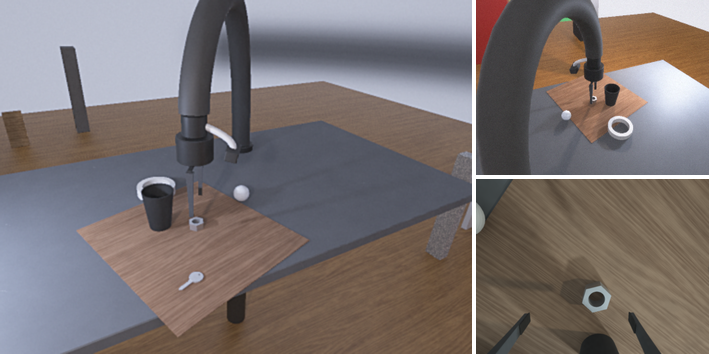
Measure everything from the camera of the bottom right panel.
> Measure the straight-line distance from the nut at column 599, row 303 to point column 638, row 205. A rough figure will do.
13 cm
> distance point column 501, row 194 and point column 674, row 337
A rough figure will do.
About 30 cm, straight-line.
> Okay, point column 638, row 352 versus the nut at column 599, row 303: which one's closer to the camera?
The nut at column 599, row 303 is closest.
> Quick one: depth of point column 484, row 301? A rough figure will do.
The depth is 19 cm.
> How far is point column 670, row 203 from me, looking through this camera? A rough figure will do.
It's 17 cm away.
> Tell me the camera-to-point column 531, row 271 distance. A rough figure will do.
I'd say 18 cm.
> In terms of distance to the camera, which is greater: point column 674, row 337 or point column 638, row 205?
That would be point column 674, row 337.
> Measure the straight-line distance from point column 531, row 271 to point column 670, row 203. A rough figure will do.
roughly 19 cm
